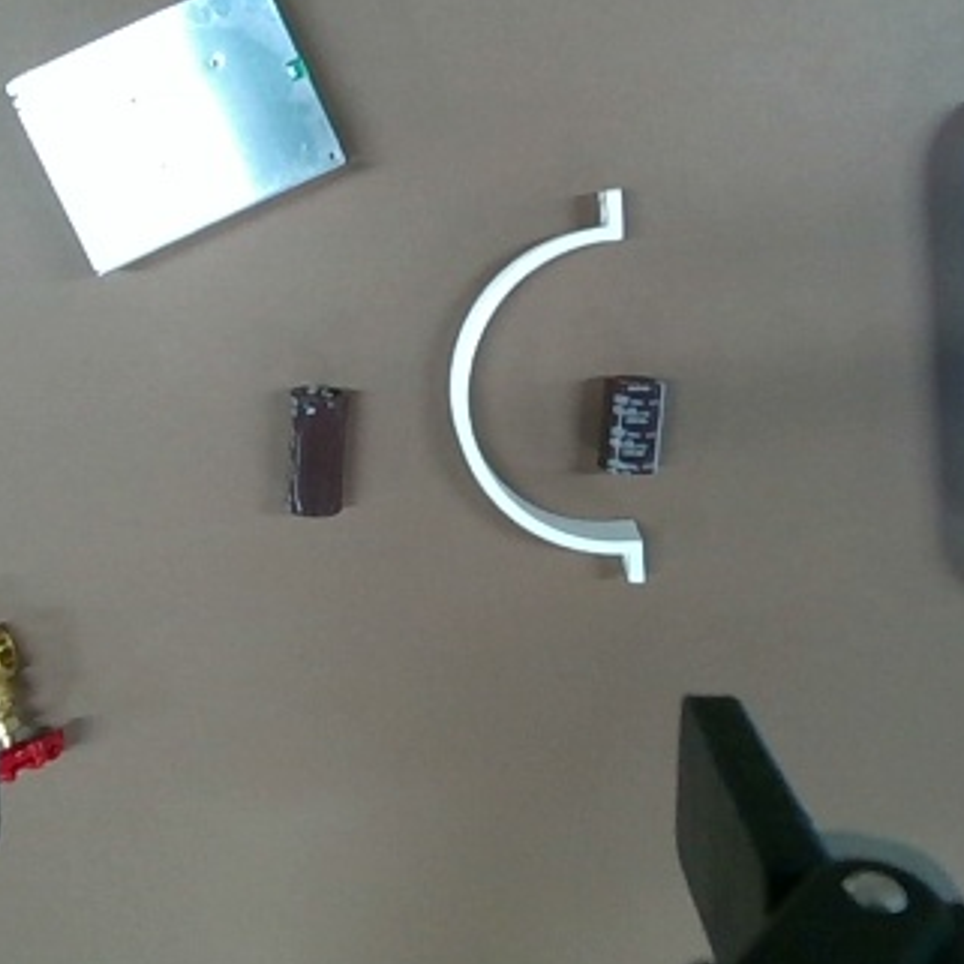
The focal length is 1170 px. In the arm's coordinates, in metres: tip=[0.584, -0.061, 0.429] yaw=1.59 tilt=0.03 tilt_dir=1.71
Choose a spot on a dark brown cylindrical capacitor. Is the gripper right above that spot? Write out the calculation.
Dark brown cylindrical capacitor: at (316, 485)
Spot straight below the gripper: (361, 369)
Gap right in the image ≈ -0.022 m
Gap up in the image ≈ -0.055 m
Image right, in the arm's axes = (cos(yaw), sin(yaw)) = (cos(1.59), sin(1.59)) = (-0.019, 1.000)
Image up, in the arm's axes = (-sin(yaw), cos(yaw)) = (-1.000, -0.019)
Move = gap right × image right + gap up × image up = -0.022 × (-0.019, 1.000) + (-0.055) × (-1.000, -0.019) = (0.055, -0.021) m
Goal = tip + move = (0.584, -0.061) + (0.055, -0.021) = (0.639, -0.082) m
Length of the move = √(0.055² + (-0.021)²) = 0.059 m
Lined up (within 0.02 m)? 0.059 ≥ 0.02, so no
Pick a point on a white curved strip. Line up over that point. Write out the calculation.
White curved strip: at (602, 539)
Spot straight below the gripper: (361, 369)
Gap right in the image ≈ 0.121 m
Gap up in the image ≈ -0.087 m
Image right, in the arm's axes = (cos(yaw), sin(yaw)) = (cos(1.59), sin(1.59)) = (-0.019, 1.000)
Image up, in the arm's axes = (-sin(yaw), cos(yaw)) = (-1.000, -0.019)
Move = gap right × image right + gap up × image up = 0.121 × (-0.019, 1.000) + (-0.087) × (-1.000, -0.019) = (0.085, 0.123) m
Goal = tip + move = (0.584, -0.061) + (0.085, 0.123) = (0.669, 0.062) m
Length of the move = √(0.085² + 0.123²) = 0.150 m
Lined up before moving (within 0.02 m)? 0.150 ≥ 0.02, so no
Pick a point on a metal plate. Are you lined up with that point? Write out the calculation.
Metal plate: at (175, 124)
Spot straight below the gripper: (361, 369)
Gap right in the image ≈ -0.084 m
Gap up in the image ≈ 0.123 m
Image right, in the arm's axes = (cos(yaw), sin(yaw)) = (cos(1.59), sin(1.59)) = (-0.019, 1.000)
Image up, in the arm's axes = (-sin(yaw), cos(yaw)) = (-1.000, -0.019)
Move = gap right × image right + gap up × image up = -0.084 × (-0.019, 1.000) + 0.123 × (-1.000, -0.019) = (-0.121, -0.086) m
Goal = tip + move = (0.584, -0.061) + (-0.121, -0.086) = (0.463, -0.147) m
Length of the move = √((-0.121)² + (-0.086)²) = 0.148 m
Lined up (within 0.02 m)? 0.148 ≥ 0.02, so no
